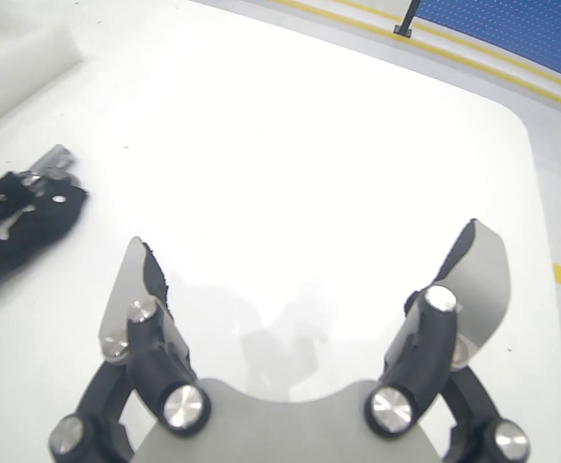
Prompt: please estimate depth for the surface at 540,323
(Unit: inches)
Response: 9.0 inches

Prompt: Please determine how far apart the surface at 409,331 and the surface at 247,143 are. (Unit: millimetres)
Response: 262 millimetres

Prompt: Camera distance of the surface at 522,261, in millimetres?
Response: 260 millimetres

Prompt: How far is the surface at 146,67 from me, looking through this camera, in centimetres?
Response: 33.7 centimetres

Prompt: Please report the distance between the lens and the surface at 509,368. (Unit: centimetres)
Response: 20.9 centimetres

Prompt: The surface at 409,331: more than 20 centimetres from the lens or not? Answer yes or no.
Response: No

